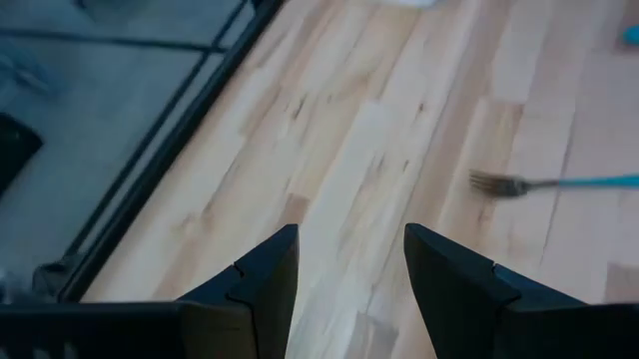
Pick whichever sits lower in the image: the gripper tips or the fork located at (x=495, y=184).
The gripper tips.

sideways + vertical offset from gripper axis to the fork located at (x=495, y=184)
15.7 centimeters to the right / 5.3 centimeters down.

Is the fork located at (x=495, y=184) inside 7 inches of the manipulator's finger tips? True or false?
False.

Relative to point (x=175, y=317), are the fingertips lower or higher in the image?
Higher.

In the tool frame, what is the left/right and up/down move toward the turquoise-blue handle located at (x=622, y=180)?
25.1 centimeters to the right / 3.9 centimeters down.

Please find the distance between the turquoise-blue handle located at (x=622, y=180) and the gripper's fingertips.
30.4 centimeters.

